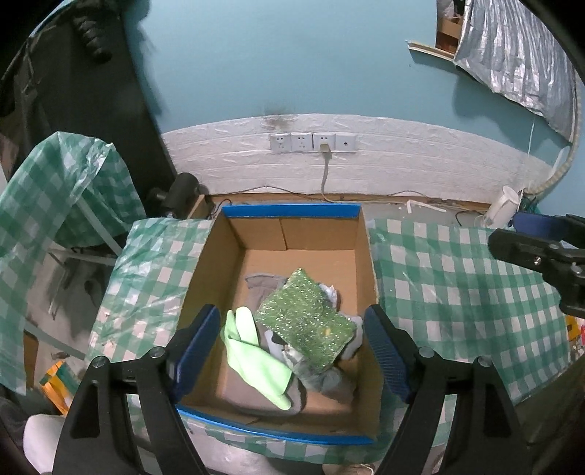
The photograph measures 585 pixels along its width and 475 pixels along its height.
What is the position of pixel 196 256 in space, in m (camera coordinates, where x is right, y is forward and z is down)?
(-0.193, 0.432, 0.021)

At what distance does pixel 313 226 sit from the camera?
1.169 feet

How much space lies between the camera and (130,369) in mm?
57

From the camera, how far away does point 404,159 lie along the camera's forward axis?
0.799m

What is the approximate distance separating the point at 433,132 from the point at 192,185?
104.5cm

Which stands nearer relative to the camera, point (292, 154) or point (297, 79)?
point (297, 79)

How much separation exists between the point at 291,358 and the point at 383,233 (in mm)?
278

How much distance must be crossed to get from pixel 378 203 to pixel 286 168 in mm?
448

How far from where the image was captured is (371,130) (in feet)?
2.379

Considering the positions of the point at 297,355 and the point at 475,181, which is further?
the point at 475,181

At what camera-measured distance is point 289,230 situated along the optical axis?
1.223 ft

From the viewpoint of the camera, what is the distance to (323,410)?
24.0 centimetres

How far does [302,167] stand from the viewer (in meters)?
0.903

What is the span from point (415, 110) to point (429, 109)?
5.9cm

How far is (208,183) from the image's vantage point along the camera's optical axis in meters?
1.010

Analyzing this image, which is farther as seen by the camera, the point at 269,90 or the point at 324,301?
the point at 269,90

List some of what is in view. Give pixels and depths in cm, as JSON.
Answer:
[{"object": "glittery green sponge cloth", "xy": [305, 320], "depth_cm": 23.8}, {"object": "cardboard box", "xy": [293, 234], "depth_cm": 37.9}, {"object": "light green cloth", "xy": [256, 362], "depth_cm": 24.4}]

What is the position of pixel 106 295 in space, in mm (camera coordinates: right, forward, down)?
(-411, 367, 109)
